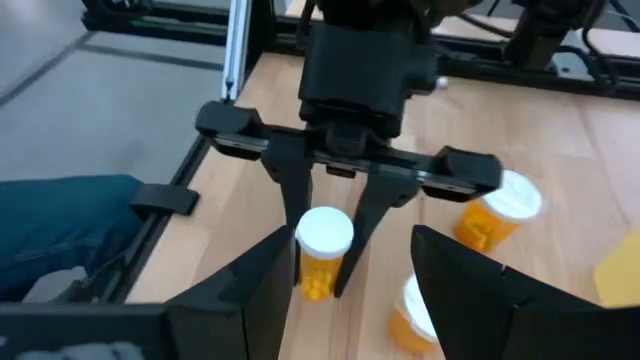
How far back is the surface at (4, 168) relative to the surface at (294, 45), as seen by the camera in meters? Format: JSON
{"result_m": 0.89}

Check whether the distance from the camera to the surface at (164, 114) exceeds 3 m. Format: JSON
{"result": false}

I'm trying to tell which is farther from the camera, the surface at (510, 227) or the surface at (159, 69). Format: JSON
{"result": "surface at (159, 69)"}

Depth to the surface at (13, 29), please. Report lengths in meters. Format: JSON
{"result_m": 2.00}

